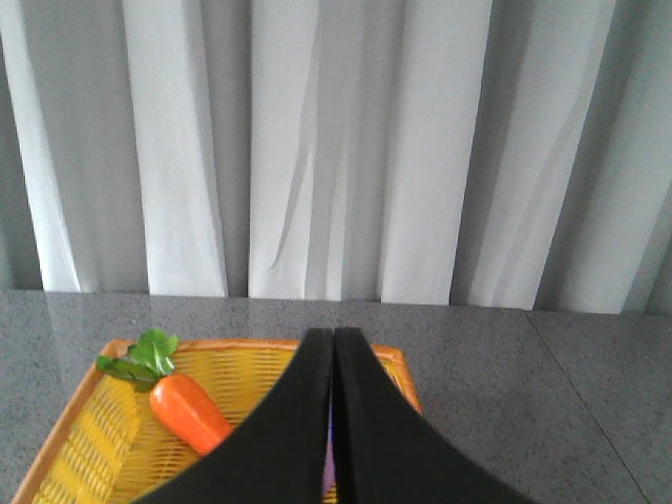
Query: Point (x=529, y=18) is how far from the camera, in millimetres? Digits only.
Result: 565
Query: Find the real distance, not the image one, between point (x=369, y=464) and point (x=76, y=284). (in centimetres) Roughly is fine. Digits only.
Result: 71
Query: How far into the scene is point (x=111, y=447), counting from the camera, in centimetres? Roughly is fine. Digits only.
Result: 44
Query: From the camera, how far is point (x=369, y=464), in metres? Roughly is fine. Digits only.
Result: 0.06
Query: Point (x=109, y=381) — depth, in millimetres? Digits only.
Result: 461
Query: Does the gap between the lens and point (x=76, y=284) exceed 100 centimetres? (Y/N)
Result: N
